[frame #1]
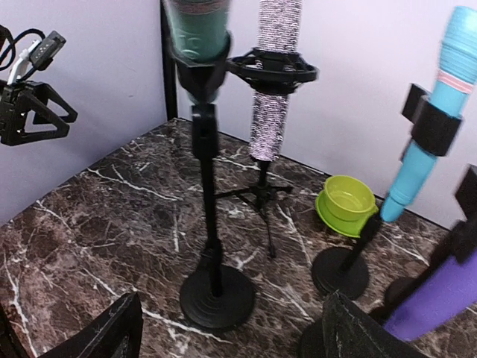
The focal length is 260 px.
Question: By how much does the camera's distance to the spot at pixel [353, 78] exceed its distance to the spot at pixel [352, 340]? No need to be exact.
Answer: ~0.42 metres

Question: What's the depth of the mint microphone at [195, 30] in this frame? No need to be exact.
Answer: ~0.11 metres

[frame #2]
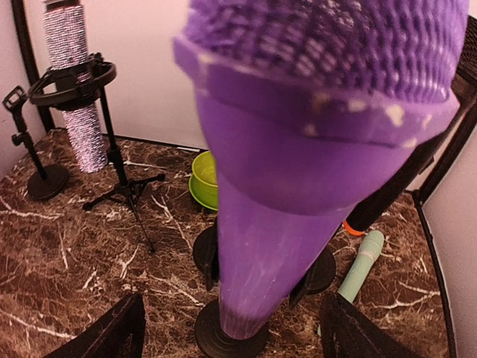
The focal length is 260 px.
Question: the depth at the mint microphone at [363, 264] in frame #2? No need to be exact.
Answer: ~0.39 metres

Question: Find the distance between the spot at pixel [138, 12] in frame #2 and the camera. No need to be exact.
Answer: ~0.45 metres

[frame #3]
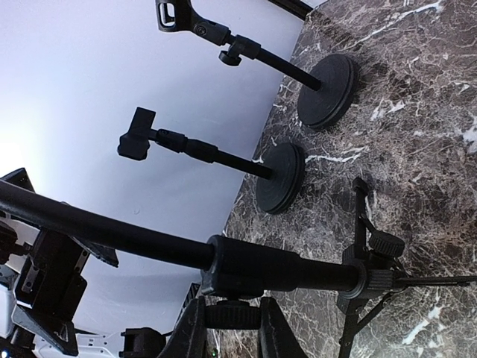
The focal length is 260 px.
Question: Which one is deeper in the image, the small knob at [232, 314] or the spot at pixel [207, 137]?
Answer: The spot at pixel [207, 137]

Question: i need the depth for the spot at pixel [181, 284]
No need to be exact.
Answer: ~0.61 metres

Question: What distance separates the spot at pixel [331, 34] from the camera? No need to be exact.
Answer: ~0.35 metres

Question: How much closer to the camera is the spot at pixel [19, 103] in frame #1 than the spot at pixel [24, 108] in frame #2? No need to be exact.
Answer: 0.38 metres

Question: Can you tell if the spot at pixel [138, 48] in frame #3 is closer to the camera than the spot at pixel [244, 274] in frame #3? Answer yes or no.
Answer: No

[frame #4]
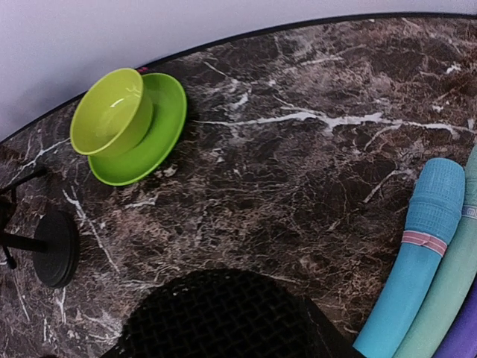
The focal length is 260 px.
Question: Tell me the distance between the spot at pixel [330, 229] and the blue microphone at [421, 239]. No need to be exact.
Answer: ~0.08 metres

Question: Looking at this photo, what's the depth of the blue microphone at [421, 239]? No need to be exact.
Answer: ~0.14 metres

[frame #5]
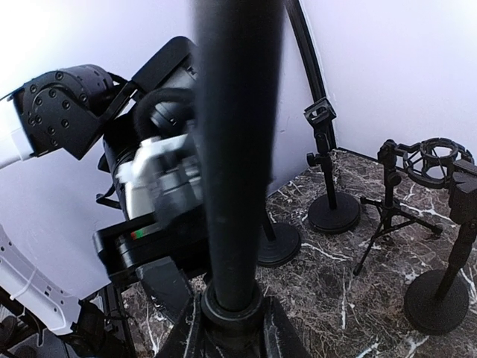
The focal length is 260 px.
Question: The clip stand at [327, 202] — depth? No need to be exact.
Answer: ~0.52 metres

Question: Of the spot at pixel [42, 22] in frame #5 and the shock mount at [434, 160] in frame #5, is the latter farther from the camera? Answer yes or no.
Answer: No

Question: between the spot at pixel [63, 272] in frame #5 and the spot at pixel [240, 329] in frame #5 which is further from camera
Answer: The spot at pixel [63, 272] in frame #5

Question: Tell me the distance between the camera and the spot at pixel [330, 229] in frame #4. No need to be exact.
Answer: ~0.20 metres

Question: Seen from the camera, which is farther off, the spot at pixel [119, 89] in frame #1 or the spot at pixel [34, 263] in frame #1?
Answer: The spot at pixel [119, 89] in frame #1

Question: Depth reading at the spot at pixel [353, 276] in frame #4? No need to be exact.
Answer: ~0.18 metres

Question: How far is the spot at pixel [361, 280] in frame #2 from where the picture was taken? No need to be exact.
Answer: ~0.37 metres

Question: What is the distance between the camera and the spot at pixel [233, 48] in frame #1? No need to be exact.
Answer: ~0.61 metres

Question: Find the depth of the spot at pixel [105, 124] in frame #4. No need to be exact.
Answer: ~0.30 metres

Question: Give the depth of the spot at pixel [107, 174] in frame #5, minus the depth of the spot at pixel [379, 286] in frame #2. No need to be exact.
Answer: 0.10 metres

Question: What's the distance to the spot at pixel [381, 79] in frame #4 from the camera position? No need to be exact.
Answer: ~0.22 metres

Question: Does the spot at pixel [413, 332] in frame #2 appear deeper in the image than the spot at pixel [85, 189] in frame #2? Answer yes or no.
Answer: No

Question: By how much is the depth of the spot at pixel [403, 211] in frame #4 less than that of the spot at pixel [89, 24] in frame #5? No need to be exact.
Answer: 0.20 metres

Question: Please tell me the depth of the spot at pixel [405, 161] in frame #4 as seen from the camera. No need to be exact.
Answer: ~0.19 metres

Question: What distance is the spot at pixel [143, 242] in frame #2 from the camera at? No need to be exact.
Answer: ~0.44 metres

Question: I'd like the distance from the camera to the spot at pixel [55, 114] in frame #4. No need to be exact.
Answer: ~0.40 metres

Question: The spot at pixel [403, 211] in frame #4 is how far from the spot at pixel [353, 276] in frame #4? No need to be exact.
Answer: ~0.07 metres

